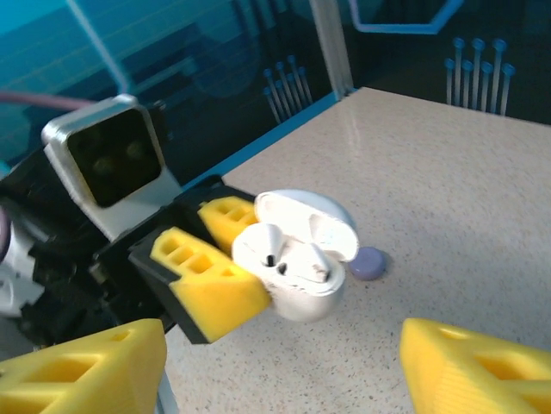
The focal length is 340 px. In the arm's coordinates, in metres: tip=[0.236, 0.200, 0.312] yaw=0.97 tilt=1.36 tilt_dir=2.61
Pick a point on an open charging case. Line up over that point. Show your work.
Open charging case: pixel (300, 280)
Where the gripper would land: below the image
Offset right in the image ≈ 0.002 m
Offset up in the image ≈ 0.031 m
Image right, in the arm's axes = (cos(yaw), sin(yaw)) = (cos(0.97), sin(0.97)) = (0.565, 0.825)
Image up, in the arm's axes = (-sin(yaw), cos(yaw)) = (-0.825, 0.565)
Move = offset right · image right + offset up · image up = 0.002 · (0.565, 0.825) + 0.031 · (-0.825, 0.565) = (-0.024, 0.019) m
Goal = tip + move = (0.236, 0.200) + (-0.024, 0.019) = (0.212, 0.219) m
Length of the move = √((-0.024)² + 0.019²) = 0.031 m
Lined up already (within 0.02 m)? 0.031 ≥ 0.02, so no
